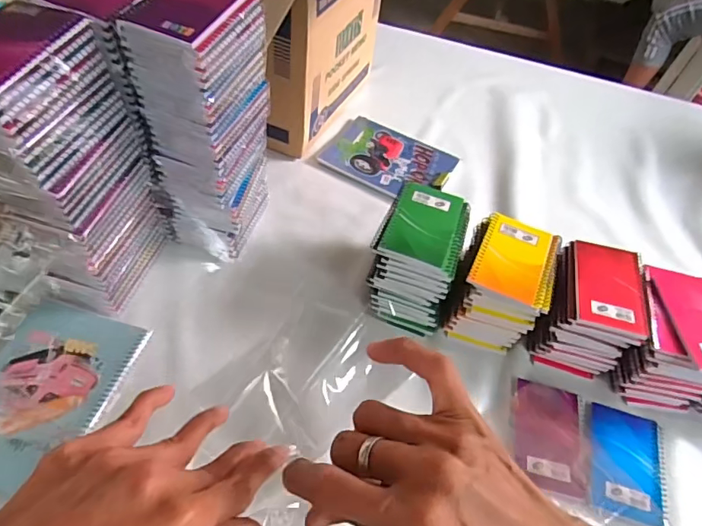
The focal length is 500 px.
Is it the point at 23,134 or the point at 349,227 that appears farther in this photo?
the point at 349,227

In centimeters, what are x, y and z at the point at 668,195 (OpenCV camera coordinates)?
(58.8, -12.5, 93.3)

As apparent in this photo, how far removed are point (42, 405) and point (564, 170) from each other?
91.9cm

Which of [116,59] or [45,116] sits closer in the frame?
[45,116]

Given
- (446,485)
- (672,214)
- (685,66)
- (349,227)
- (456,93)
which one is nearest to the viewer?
(446,485)

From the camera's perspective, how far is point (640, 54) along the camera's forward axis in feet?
7.155

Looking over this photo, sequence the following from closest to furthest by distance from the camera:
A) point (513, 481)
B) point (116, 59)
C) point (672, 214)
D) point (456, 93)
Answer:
point (513, 481)
point (116, 59)
point (672, 214)
point (456, 93)

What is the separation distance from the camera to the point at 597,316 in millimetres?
596

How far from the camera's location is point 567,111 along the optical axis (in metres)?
1.082

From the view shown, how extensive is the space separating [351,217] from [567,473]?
470mm

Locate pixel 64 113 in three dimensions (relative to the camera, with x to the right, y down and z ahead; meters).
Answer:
(-0.273, -0.142, 0.479)

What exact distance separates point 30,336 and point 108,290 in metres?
0.112

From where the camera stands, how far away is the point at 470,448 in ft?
0.715

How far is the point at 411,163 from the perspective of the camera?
0.910 meters

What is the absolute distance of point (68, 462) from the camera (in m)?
0.205

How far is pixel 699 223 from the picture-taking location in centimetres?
88.4

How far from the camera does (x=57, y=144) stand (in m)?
0.482

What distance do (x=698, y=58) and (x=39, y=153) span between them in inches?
97.18

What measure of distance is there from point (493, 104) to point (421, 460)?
3.294ft

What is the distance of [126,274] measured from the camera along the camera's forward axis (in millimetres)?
662

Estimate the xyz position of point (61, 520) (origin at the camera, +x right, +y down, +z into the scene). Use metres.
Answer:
(-0.106, 0.094, 0.183)

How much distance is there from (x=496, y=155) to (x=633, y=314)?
45.4cm

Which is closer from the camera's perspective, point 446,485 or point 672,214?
point 446,485
